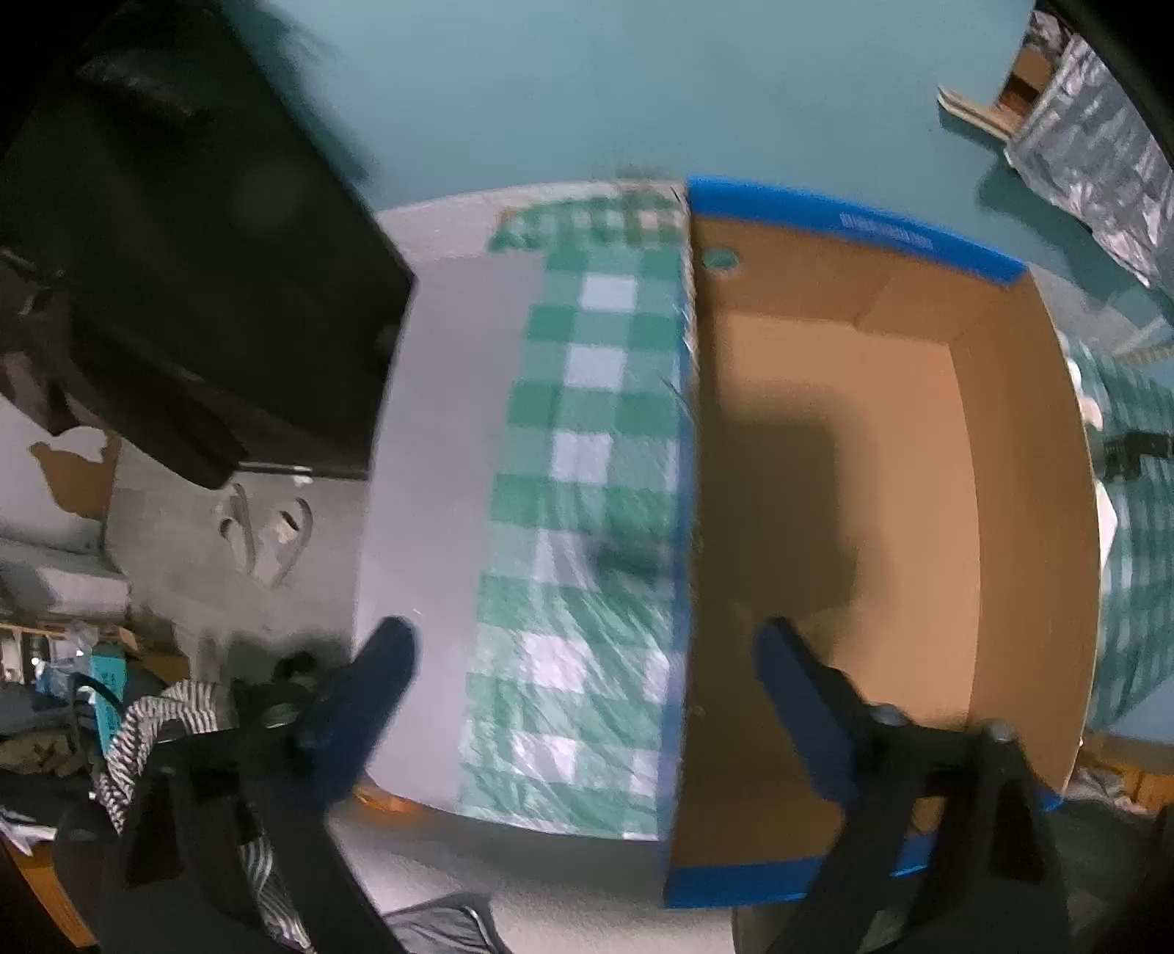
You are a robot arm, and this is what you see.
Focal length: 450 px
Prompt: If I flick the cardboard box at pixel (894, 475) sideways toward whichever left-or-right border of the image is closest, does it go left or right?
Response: right

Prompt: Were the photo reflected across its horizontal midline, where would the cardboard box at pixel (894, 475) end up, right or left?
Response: right

